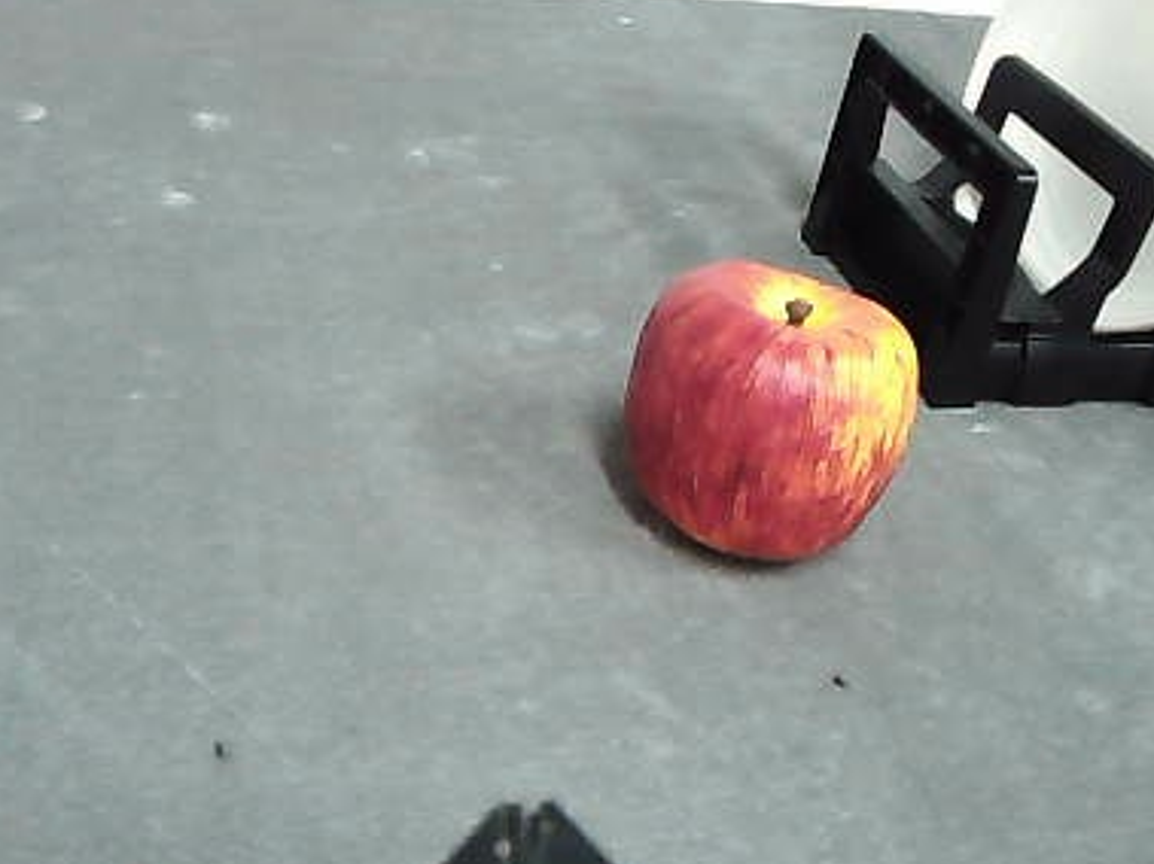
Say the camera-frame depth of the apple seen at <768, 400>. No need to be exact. about 33 centimetres
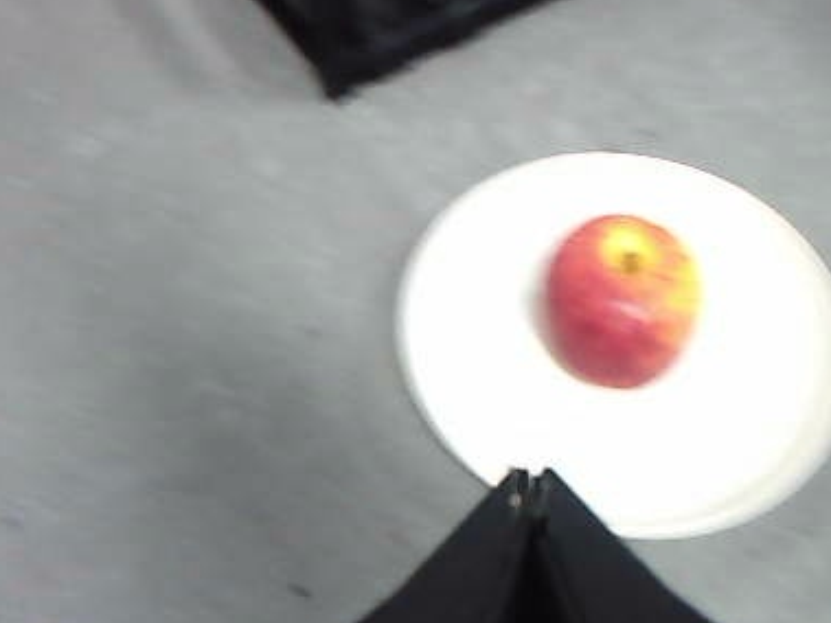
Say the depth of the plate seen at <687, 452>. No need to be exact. about 44 centimetres
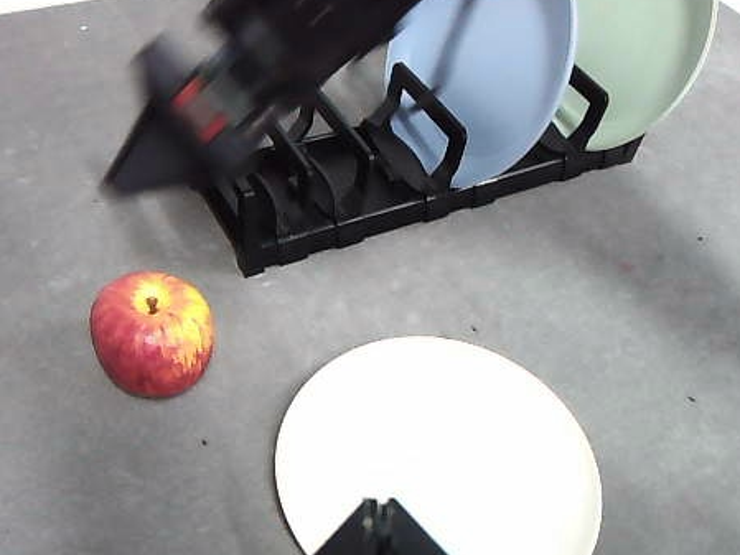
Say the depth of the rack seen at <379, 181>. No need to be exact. about 63 centimetres
